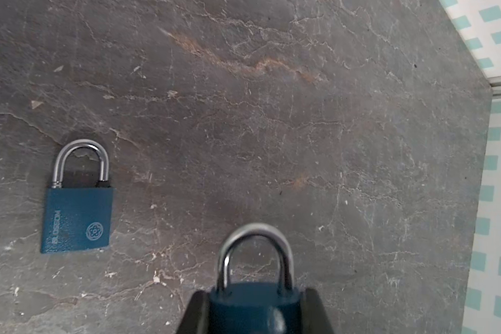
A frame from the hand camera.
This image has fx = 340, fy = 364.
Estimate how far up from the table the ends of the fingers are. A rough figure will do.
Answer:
approx. 0.16 m
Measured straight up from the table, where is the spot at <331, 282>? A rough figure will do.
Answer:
approx. 0.00 m
